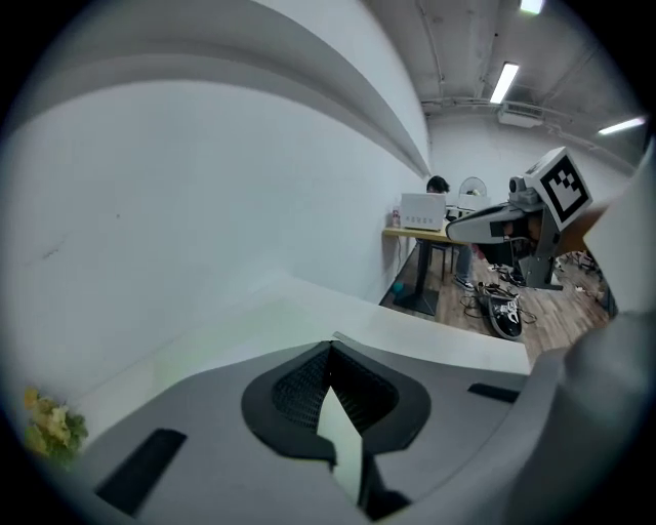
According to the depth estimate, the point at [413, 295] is 1.647m from the camera.
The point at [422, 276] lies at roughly 1.527m from the camera.
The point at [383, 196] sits 1.079m from the camera.
